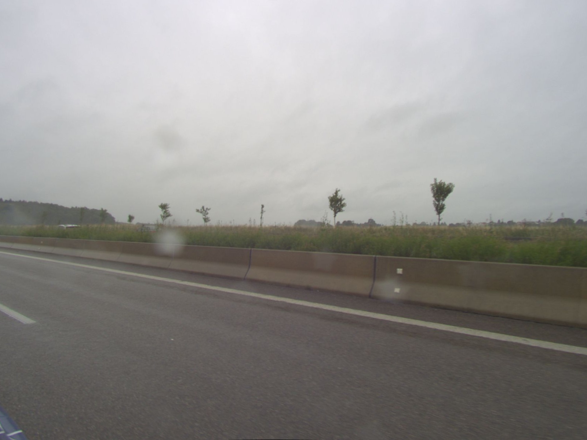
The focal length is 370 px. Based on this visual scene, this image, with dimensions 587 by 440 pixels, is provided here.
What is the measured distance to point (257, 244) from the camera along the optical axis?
10.4 meters

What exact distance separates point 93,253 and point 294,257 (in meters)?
10.7

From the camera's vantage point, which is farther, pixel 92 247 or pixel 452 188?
pixel 452 188

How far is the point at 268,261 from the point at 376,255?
9.02 feet

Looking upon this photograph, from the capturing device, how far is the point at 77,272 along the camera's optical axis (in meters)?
11.0

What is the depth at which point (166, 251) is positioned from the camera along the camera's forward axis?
11.8 meters

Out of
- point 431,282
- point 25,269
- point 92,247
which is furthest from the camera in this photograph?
point 92,247

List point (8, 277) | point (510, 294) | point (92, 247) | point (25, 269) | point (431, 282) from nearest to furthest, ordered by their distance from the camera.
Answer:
point (510, 294) < point (431, 282) < point (8, 277) < point (25, 269) < point (92, 247)

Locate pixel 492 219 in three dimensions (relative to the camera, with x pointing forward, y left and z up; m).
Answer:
(7.86, -4.13, 0.02)

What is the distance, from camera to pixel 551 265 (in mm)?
5685

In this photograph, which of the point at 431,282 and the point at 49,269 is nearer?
the point at 431,282

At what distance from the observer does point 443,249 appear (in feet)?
24.2

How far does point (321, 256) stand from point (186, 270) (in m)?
4.67

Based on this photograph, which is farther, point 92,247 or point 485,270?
point 92,247

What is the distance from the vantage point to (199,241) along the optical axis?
11.5m

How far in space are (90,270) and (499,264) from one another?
1160 centimetres

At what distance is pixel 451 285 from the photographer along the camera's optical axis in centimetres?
637

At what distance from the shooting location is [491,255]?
662cm

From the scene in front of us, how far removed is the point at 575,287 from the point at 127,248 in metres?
13.1

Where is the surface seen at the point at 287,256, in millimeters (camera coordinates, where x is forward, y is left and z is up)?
(8747, 163, -853)

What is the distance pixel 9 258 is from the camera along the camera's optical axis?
54.4 feet

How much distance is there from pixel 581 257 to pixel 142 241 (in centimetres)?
1261

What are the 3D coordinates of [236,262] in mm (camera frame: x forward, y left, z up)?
(9790, 1532, -1116)
